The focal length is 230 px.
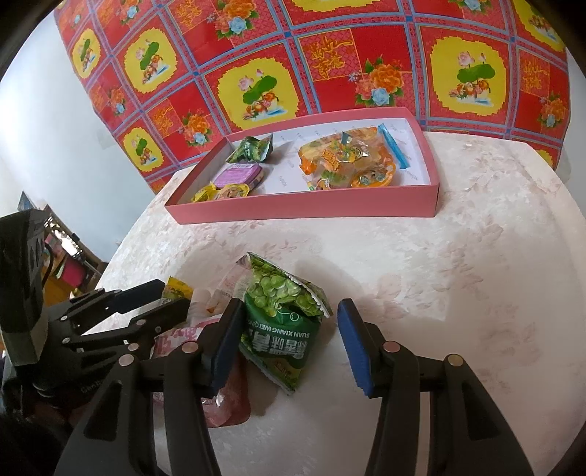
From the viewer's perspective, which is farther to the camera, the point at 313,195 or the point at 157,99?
the point at 157,99

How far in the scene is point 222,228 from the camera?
221 millimetres

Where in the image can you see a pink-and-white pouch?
[176, 339]

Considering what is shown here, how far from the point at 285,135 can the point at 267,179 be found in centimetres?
10.2

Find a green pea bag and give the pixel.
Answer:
(282, 319)

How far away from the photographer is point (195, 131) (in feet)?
1.075

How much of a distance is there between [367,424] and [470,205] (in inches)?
7.03

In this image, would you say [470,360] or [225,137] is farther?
[225,137]

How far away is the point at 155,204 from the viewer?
32.8 cm

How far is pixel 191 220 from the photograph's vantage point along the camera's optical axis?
0.241 meters

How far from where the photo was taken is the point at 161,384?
0.197 feet

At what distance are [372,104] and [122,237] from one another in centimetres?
105.3

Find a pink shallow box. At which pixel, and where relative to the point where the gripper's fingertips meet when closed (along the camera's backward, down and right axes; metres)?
[304, 212], offset (-0.056, -0.063, 0.008)

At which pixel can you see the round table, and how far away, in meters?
(458, 275), 0.118 meters

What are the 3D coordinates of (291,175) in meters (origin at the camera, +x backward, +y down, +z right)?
(-0.242, -0.078, -0.002)

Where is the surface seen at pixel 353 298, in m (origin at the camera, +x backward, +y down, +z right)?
(-0.135, 0.033, 0.037)

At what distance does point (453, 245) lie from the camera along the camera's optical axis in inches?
5.17

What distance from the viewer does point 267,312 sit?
10.8 centimetres

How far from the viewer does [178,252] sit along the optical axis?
8.73 inches

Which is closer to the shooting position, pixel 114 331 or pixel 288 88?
pixel 114 331

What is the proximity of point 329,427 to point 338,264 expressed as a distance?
10.7 cm
